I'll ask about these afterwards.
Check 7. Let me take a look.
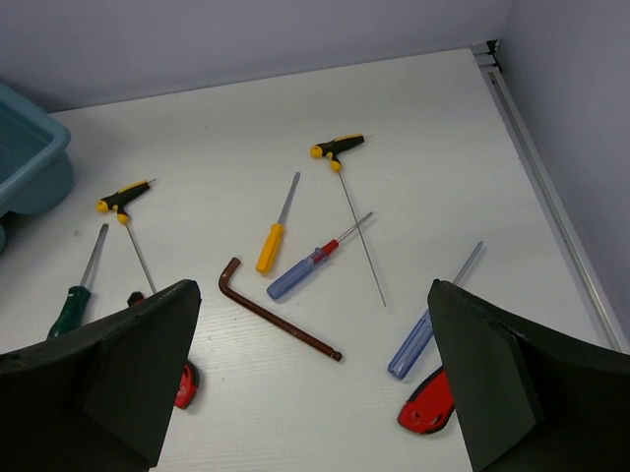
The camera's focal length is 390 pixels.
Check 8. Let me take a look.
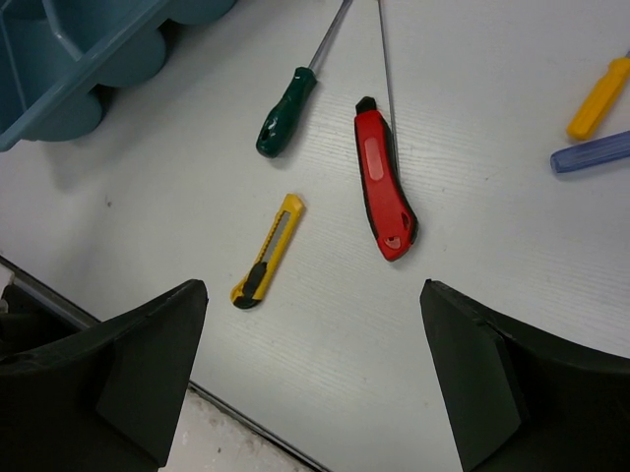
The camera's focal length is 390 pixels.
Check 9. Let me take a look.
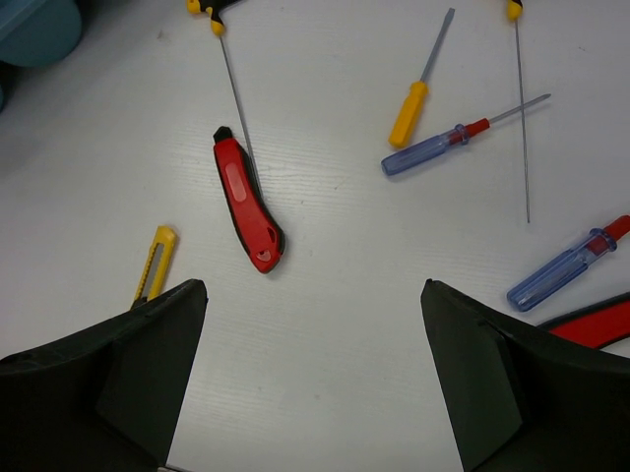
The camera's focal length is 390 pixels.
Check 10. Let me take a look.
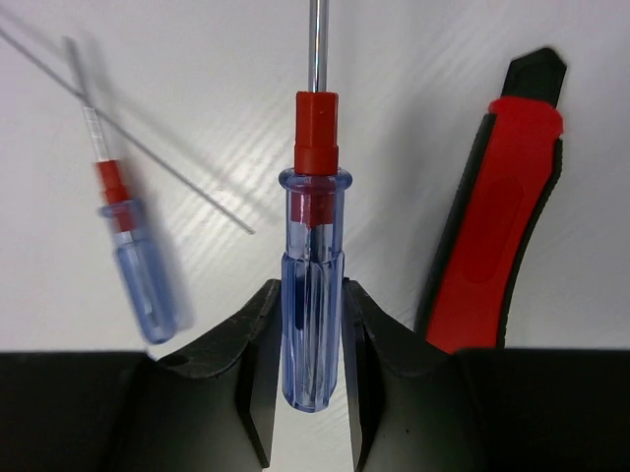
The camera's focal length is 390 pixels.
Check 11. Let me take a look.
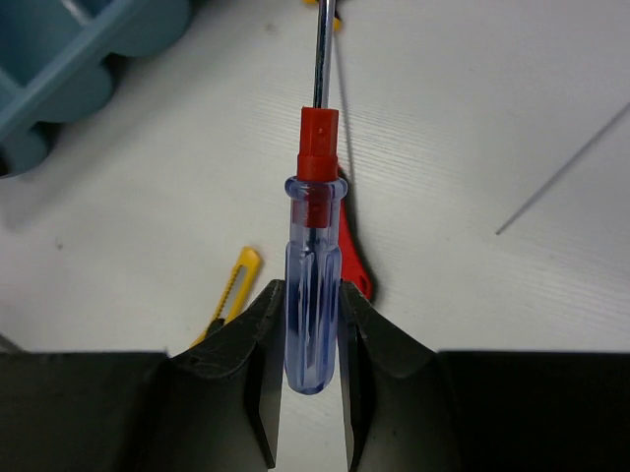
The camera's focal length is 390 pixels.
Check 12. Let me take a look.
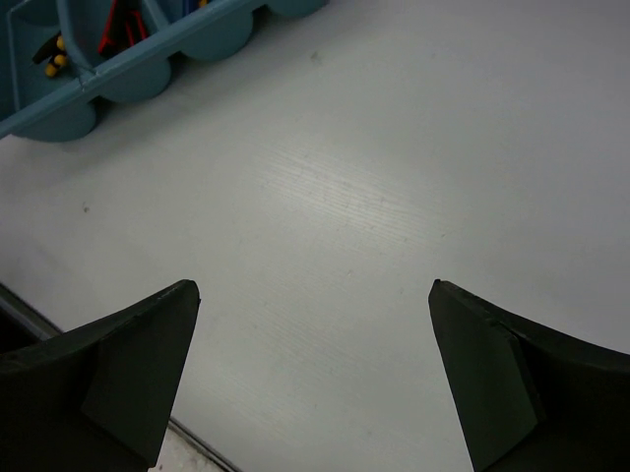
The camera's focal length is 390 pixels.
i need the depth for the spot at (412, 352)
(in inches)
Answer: roughly 13.8 in
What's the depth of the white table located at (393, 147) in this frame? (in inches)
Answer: roughly 16.3 in
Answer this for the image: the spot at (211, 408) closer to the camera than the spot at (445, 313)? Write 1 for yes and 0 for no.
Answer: 0
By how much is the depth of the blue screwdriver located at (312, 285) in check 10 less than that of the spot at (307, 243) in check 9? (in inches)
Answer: 9.5 in
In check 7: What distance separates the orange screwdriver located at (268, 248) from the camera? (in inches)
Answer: roughly 18.5 in
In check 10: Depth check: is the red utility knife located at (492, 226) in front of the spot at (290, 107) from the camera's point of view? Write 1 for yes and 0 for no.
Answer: 1
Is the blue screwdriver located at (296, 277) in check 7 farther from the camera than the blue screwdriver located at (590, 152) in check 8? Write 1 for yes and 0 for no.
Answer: 1
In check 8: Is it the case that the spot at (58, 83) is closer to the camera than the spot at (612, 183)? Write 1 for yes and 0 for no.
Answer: 0
